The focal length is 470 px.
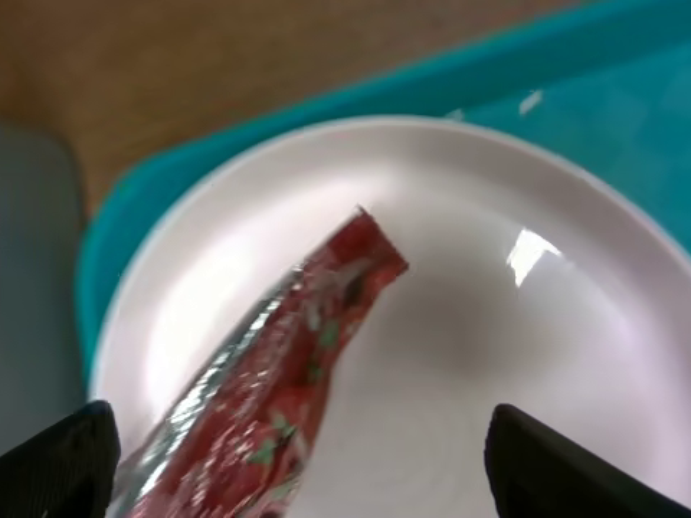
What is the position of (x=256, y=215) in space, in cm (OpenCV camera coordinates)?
(-2.7, -1.3, 14.0)

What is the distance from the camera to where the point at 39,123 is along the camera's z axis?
0.187 m

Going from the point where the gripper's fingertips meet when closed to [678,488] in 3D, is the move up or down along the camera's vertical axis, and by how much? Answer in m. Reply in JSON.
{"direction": "down", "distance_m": 0.018}

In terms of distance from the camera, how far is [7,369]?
14.9cm

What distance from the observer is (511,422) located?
88 mm

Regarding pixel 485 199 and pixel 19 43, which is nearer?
pixel 485 199

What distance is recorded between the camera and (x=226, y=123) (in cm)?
16.6

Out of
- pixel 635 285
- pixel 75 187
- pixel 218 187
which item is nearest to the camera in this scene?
pixel 635 285

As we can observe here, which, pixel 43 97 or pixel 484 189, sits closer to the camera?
pixel 484 189

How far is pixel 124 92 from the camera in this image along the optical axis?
0.582 feet

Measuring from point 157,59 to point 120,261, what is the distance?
0.080 m

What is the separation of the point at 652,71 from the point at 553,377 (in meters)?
0.088

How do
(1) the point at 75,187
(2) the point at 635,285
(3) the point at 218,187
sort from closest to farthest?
(2) the point at 635,285 → (3) the point at 218,187 → (1) the point at 75,187

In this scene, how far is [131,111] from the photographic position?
0.577 ft

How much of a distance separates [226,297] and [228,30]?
0.099 m

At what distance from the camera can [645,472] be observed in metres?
0.120

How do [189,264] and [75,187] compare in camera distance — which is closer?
[189,264]

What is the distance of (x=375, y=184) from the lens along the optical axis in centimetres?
13.7

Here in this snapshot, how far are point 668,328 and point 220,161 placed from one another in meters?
0.130

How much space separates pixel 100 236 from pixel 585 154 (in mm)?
160

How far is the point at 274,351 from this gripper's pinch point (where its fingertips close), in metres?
0.028

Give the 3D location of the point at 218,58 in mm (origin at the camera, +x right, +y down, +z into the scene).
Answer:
(-47, -75, 169)

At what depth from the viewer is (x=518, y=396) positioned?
134 millimetres

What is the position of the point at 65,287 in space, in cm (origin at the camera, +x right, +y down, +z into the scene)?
(-11.3, 1.1, 17.7)

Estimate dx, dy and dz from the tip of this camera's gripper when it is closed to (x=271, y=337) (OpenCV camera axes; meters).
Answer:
(-0.010, -0.014, 0.025)

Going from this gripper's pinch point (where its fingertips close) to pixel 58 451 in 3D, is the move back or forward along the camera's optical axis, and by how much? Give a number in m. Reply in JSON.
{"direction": "back", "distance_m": 0.025}

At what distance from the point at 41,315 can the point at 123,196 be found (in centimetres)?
5.6
